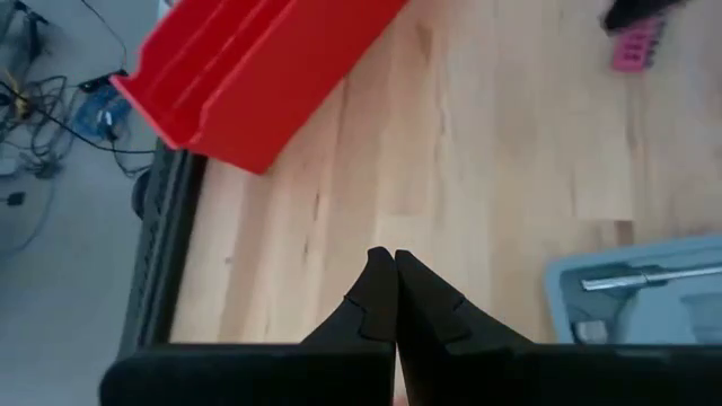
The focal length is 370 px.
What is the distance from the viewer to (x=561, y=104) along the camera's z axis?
27.0 cm

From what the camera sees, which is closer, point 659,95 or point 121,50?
point 659,95

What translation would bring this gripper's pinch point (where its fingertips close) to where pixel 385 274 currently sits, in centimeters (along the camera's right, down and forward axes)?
(-0.5, -0.3, -2.3)

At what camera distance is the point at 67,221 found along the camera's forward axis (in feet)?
5.33

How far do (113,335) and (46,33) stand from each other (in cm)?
187.5

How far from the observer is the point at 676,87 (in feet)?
0.82

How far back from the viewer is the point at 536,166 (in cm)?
26.5

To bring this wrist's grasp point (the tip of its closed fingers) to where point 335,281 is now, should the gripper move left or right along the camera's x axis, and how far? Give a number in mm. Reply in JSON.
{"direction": "left", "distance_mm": 33}

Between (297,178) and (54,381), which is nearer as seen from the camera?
(297,178)

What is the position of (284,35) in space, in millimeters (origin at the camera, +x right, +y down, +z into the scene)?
(-55, -120, 254)

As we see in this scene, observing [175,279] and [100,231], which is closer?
[175,279]

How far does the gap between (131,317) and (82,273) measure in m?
1.53

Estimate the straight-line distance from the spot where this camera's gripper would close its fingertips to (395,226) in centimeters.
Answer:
17.9

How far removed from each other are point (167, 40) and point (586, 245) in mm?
352

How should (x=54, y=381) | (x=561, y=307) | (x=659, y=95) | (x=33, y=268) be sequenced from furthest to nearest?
(x=33, y=268) > (x=54, y=381) > (x=659, y=95) > (x=561, y=307)

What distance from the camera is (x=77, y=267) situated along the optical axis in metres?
1.53

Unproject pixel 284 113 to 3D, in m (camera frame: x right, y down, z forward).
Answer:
(-0.067, -0.079, 0.308)

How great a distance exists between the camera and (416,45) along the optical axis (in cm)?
32.4

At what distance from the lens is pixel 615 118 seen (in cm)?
25.6

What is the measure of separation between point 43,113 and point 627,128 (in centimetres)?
253.5

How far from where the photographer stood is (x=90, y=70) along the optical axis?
1.86m

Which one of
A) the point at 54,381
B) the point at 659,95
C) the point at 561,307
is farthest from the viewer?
the point at 54,381

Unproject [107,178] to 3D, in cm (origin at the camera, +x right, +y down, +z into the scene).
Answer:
(-113.9, -12.6, 160.9)

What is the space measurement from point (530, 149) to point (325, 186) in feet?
0.54

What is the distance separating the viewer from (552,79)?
278 millimetres

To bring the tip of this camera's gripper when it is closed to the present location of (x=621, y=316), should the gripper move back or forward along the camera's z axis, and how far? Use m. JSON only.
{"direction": "forward", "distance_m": 0.100}

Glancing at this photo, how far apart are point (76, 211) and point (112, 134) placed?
380 millimetres
